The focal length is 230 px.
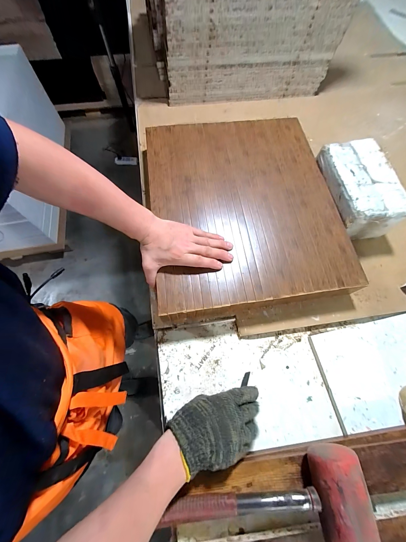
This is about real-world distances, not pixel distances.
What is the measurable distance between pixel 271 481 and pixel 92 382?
34.0 centimetres

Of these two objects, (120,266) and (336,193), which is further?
(120,266)

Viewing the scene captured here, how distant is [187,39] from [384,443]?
0.91 m

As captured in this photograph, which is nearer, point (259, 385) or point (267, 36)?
point (259, 385)

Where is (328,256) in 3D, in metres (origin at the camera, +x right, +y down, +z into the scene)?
(0.241, -0.028, 0.437)

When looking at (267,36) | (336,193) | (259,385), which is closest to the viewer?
(259,385)

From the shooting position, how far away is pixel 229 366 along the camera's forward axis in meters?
0.42

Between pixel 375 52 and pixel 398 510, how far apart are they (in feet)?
4.04

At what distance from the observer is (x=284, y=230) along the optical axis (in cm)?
45.6

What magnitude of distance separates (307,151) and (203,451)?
25.05 inches

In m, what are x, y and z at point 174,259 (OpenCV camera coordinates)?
(-0.050, -0.020, 0.396)

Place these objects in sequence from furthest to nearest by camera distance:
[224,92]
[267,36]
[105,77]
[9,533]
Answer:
[105,77]
[224,92]
[267,36]
[9,533]

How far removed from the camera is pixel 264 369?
426 mm

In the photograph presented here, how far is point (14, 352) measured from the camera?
0.26 meters

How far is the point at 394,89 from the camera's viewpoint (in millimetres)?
722

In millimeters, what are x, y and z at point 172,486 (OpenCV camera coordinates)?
(-37, 266, 280)

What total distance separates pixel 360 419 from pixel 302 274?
265 mm

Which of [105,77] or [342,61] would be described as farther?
[105,77]

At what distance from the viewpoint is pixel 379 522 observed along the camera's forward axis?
33.0 cm

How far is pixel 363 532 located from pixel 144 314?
1.14 m

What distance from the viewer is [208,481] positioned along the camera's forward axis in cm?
33.2

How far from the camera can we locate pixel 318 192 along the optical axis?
49.3 cm

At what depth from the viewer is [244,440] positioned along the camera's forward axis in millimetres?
325
